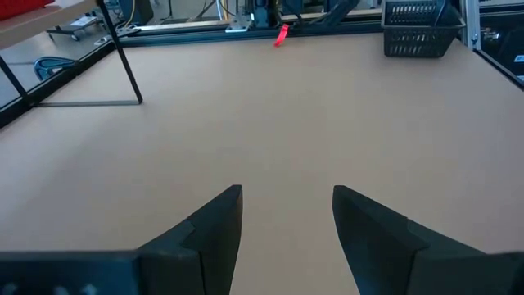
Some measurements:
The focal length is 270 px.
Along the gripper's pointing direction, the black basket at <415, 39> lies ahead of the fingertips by 345 mm.
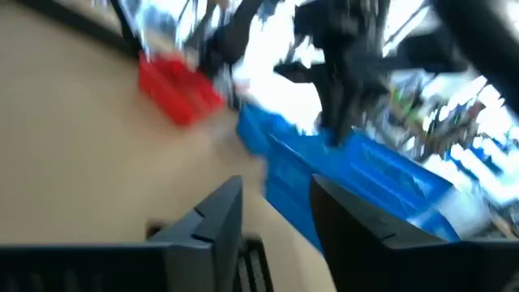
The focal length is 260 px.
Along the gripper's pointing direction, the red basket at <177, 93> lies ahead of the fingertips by 357 mm.
